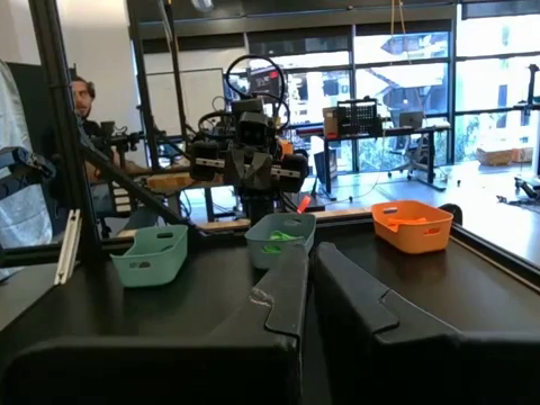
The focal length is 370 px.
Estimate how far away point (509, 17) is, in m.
4.51
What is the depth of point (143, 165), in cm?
211.0
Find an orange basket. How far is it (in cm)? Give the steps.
Pixel: (413, 225)
Edges: (375, 227), (450, 227)
Size in pixels = 450 - 375 = 75 px
True size ≈ 13.6 cm
Depth = focal length * true size / size in pixels = 370 * 13.6 / 75 = 67.1 cm
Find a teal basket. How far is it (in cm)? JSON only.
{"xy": [294, 224], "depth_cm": 73.1}
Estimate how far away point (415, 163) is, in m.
4.62
